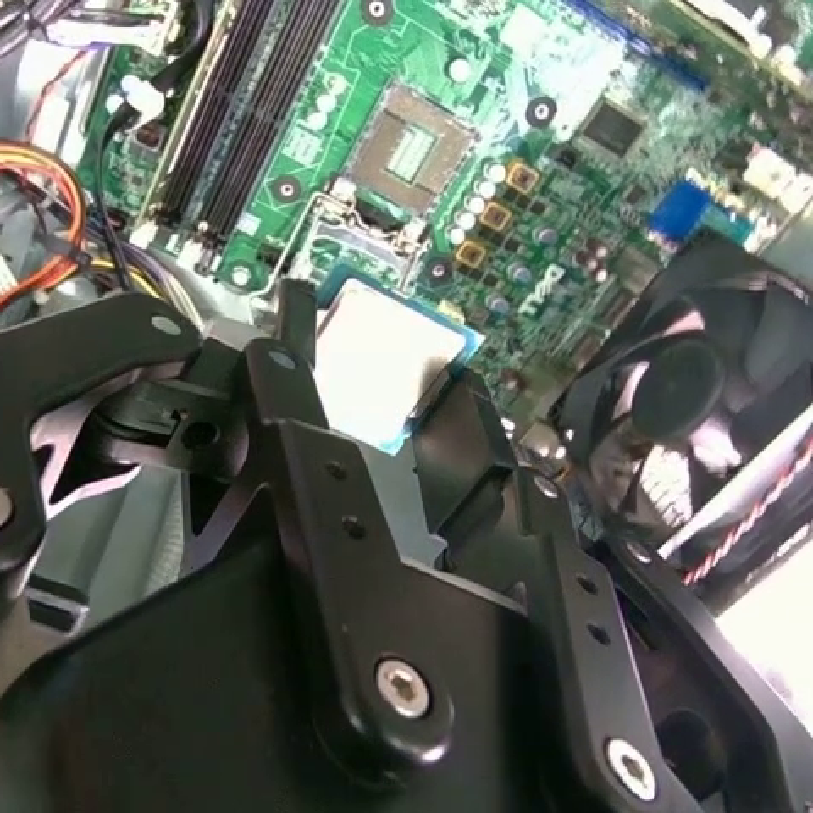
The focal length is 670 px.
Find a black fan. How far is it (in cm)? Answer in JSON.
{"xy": [722, 354], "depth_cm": 20.8}
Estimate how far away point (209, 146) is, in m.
0.264
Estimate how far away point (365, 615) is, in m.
0.068
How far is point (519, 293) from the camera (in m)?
0.304
